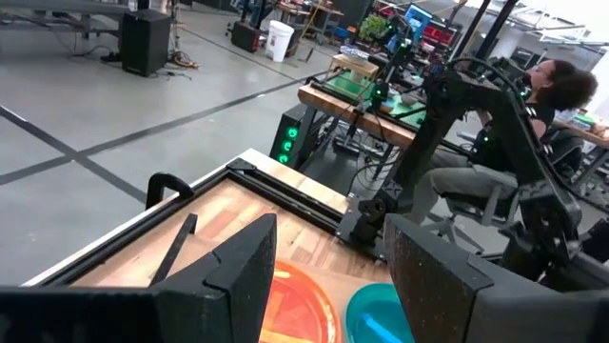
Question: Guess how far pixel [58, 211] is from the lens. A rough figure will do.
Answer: It's roughly 160 centimetres from the lens.

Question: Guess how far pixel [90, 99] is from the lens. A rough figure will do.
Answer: It's roughly 262 centimetres from the lens.

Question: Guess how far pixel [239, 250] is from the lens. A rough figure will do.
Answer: It's roughly 7 centimetres from the lens.

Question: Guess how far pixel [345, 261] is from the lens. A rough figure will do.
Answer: It's roughly 68 centimetres from the lens.

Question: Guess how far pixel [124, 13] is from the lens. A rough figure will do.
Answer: It's roughly 304 centimetres from the lens.

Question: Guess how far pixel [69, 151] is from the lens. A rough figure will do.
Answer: It's roughly 201 centimetres from the lens.

